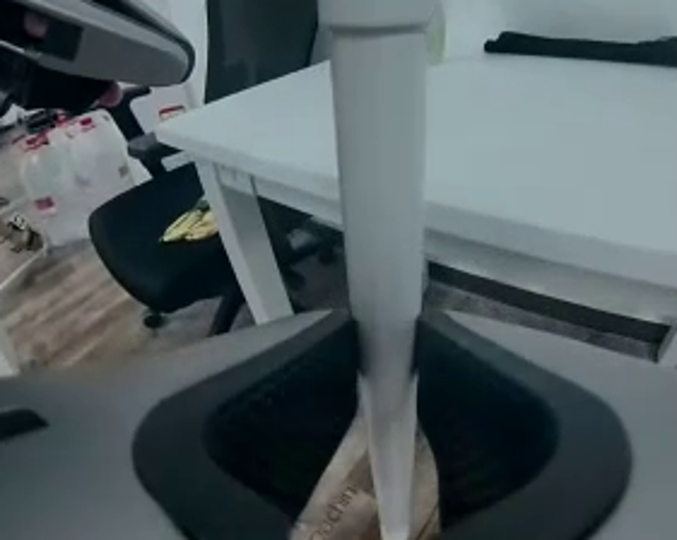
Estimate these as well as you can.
Tell me which of the spot at (483, 189) and the spot at (673, 68) sits nearer to the lens. -> The spot at (483, 189).
So how far away from us is the spot at (340, 321) in this picture? -> 109 mm.
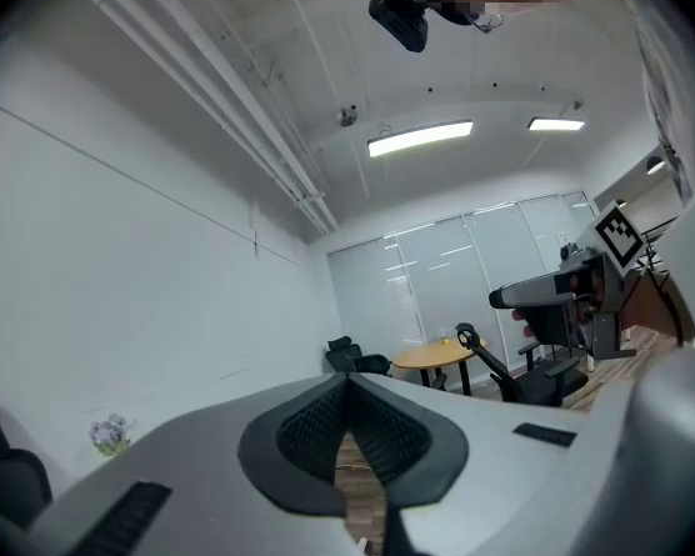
Tell me which of the spot at (373, 306) and the spot at (460, 356) sits nearer to the lens. -> The spot at (460, 356).
So how far away from us is the spot at (334, 360) in this picture? -> 2256 mm.
